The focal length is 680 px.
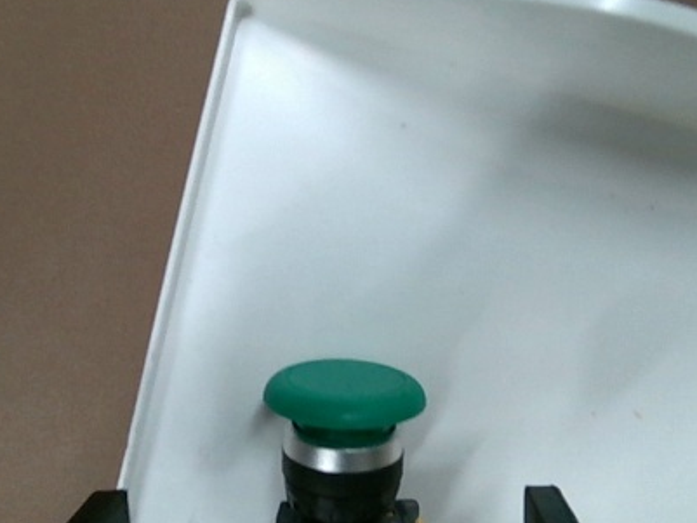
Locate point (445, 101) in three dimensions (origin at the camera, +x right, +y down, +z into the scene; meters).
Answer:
(0.027, -0.044, 0.184)

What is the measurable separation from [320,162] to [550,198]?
0.214 ft

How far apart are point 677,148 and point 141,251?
189mm

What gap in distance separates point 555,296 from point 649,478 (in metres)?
0.063

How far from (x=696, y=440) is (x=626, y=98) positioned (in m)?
0.104

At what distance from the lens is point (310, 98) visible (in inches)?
7.14

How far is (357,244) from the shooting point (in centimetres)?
18.5

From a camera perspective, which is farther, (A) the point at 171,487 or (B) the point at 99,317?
(B) the point at 99,317

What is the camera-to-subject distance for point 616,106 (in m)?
0.186

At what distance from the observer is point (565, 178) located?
0.188 meters

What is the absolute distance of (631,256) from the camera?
19.1 centimetres

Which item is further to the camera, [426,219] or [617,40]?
[426,219]

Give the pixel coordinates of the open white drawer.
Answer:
(183, 270)

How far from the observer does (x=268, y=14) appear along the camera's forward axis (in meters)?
0.177

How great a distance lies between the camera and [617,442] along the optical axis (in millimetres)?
196

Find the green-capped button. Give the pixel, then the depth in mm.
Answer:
[343,395], 157 mm

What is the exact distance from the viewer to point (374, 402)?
0.157 metres

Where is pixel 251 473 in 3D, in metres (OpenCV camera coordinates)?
(-0.027, 0.059, 0.189)

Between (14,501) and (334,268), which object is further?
(14,501)
